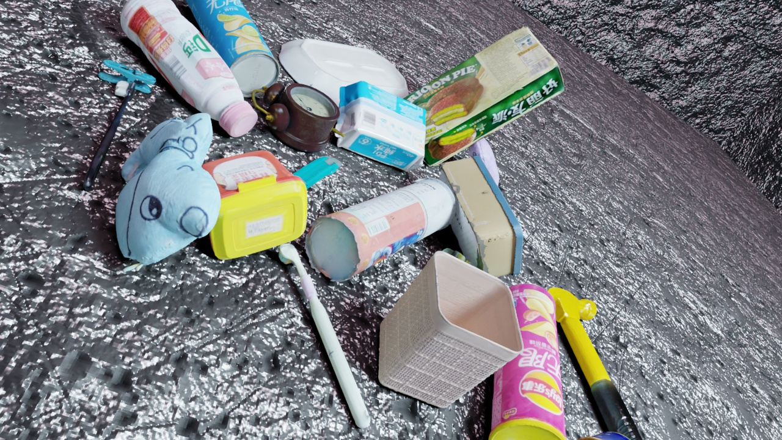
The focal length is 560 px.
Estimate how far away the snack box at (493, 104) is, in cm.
87.4
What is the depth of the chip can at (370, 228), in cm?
64.0
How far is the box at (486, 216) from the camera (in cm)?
73.0
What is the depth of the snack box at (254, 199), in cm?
52.4
